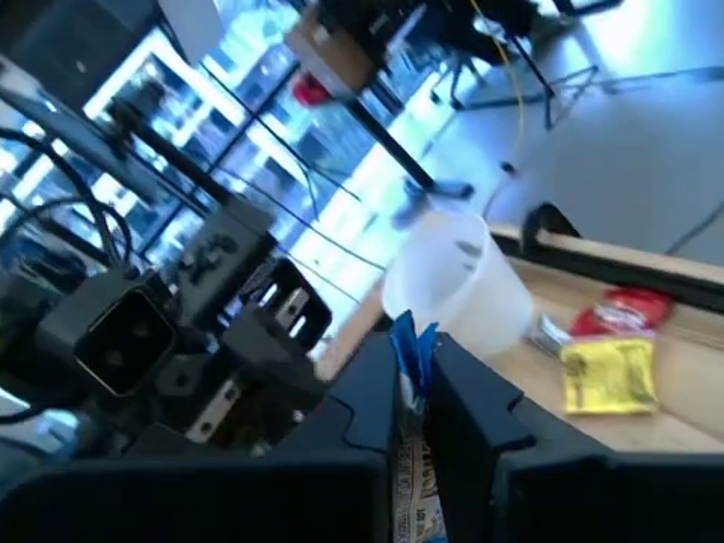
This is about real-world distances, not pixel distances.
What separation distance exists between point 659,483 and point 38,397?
310mm

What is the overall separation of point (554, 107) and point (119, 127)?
6.753 ft

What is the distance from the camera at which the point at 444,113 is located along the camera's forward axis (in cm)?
341.0

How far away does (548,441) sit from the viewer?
6.1cm

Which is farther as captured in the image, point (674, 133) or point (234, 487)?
point (674, 133)

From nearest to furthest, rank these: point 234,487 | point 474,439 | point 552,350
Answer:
point 234,487 < point 474,439 < point 552,350

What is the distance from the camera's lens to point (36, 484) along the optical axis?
0.035 m

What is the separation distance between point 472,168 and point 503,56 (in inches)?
24.77

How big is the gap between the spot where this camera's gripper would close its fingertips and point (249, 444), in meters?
0.179

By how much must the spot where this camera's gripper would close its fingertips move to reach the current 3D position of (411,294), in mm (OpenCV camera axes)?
(47, 9, 477)

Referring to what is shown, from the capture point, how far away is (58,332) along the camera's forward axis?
0.230 meters

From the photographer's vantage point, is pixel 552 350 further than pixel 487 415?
Yes

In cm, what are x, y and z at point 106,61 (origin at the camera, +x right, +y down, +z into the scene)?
(-161.7, -133.3, 311.0)

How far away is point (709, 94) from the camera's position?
1.746 metres

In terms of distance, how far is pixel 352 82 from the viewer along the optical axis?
87.24 inches

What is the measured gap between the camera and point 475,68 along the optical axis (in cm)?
323.6

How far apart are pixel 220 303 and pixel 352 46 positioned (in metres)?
1.576

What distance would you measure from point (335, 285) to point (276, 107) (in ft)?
4.606

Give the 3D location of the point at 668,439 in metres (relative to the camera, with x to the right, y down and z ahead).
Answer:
(0.238, 0.130, 0.370)

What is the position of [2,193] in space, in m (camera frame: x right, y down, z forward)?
(-2.143, -0.463, 2.935)

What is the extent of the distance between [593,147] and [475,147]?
0.840 meters

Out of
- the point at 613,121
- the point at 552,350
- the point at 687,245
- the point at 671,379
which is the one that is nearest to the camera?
the point at 671,379

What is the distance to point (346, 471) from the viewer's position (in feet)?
0.113

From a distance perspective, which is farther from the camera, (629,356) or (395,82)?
(395,82)

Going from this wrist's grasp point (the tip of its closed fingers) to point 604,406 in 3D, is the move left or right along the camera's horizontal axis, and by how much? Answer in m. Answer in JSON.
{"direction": "right", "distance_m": 0.197}

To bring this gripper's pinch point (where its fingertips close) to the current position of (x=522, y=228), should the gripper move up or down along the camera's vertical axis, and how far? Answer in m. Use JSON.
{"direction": "up", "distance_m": 0.071}

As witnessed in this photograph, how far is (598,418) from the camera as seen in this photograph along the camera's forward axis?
0.420 meters
